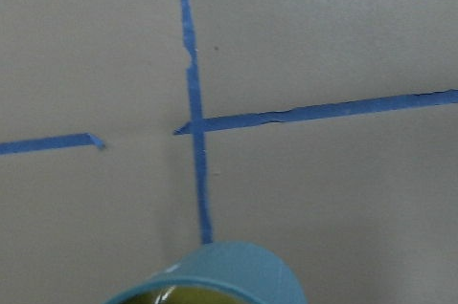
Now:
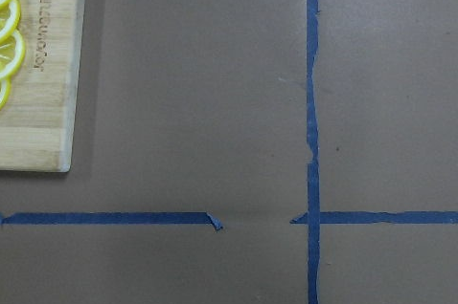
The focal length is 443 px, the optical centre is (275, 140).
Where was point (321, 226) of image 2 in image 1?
[206, 134]
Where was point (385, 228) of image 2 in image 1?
[274, 128]
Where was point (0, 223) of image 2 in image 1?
out of view
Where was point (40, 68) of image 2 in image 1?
out of view
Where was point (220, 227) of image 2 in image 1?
[103, 146]
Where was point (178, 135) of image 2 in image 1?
[54, 56]
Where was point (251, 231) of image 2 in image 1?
[134, 148]
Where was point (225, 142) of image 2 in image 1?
[101, 57]
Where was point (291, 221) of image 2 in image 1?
[175, 132]
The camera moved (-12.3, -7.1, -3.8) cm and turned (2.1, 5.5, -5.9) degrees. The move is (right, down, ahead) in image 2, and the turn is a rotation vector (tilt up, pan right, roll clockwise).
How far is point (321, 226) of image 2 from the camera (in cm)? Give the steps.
Same point in image 1: (206, 134)
Lens distortion: small
Without the rotation = (206, 134) rotated by (-2.1, -5.5, 5.9) degrees = (162, 141)
Disparity in x = 162 - 321 = -159 px
Pixels from centre = 162 - 275 = -113 px
Depth = (focal length · move right - pixels from centre · move ahead) / disparity = (443 · (-12.3) - (-113) · (-3.8)) / (-159) = (-5448.9 - 429.4) / (-159) = -5878.3 / (-159) = 37.0 cm
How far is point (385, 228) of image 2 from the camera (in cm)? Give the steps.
Same point in image 1: (274, 128)
Lens distortion: small
Without the rotation = (274, 128) rotated by (-2.1, -5.5, 5.9) degrees = (232, 142)
Disparity in x = 232 - 385 = -153 px
Pixels from centre = 232 - 275 = -43 px
Depth = (focal length · move right - pixels from centre · move ahead) / disparity = (443 · (-12.3) - (-43) · (-3.8)) / (-153) = (-5448.9 - 163.4) / (-153) = -5612.3 / (-153) = 36.7 cm
